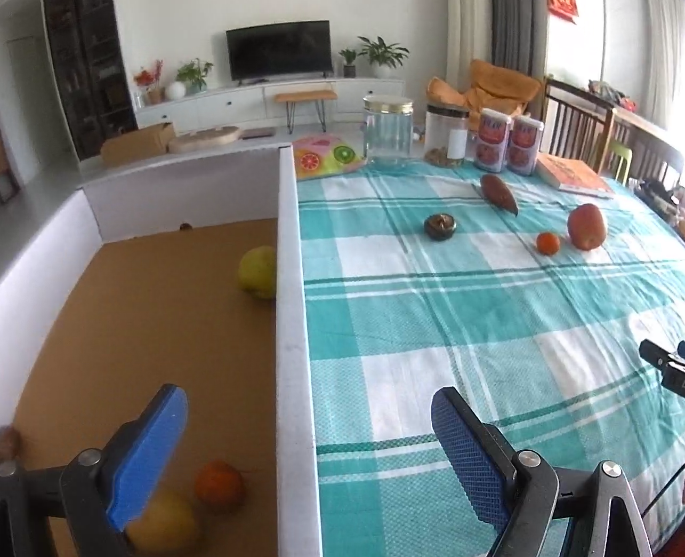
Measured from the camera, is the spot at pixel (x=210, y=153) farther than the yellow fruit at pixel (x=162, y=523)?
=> Yes
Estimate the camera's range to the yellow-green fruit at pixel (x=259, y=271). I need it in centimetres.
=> 29.1 centimetres
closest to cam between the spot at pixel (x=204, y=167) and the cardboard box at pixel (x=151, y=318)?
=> The cardboard box at pixel (x=151, y=318)
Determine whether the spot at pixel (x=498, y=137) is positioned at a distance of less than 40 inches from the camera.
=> Yes
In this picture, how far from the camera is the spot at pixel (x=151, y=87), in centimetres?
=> 221.5 centimetres
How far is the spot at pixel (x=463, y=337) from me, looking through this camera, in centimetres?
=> 28.4 centimetres
